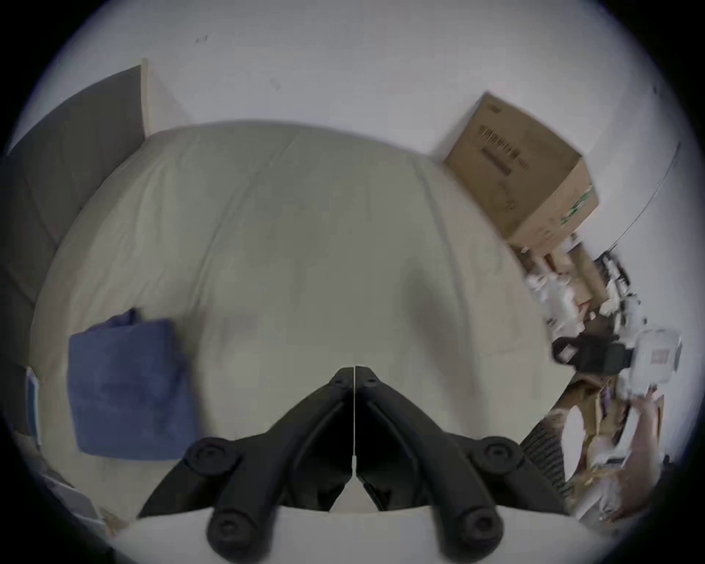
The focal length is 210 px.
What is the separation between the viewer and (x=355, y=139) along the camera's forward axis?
73.1 cm

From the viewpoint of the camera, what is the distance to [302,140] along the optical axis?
22.91 inches

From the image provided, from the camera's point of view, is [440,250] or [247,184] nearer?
[247,184]

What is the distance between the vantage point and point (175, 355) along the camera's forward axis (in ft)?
0.606

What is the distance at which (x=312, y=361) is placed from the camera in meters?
0.245

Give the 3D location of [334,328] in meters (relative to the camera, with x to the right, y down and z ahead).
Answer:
(-0.025, 0.063, 0.280)

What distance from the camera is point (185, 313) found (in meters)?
0.217

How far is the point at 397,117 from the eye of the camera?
74.6cm

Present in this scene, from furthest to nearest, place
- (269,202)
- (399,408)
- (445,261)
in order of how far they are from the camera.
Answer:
(445,261) > (269,202) > (399,408)

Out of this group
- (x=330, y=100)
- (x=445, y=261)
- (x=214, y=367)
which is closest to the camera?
(x=214, y=367)

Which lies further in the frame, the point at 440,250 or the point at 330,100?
the point at 330,100

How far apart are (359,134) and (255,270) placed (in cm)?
85.4

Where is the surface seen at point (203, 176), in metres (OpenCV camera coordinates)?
(-0.341, -0.244, 0.359)

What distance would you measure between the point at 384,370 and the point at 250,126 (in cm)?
86.7

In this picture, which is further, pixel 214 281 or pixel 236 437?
pixel 214 281

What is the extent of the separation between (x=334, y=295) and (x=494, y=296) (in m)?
0.420

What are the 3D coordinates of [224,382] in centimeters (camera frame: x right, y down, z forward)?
(-14.9, 11.6, 19.5)

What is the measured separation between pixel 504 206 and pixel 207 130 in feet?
3.817

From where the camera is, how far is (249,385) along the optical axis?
204 mm

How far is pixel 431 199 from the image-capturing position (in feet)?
2.023

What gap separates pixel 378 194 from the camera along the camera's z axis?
512 mm

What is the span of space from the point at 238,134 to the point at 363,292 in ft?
2.205

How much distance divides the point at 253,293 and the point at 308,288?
0.079 meters
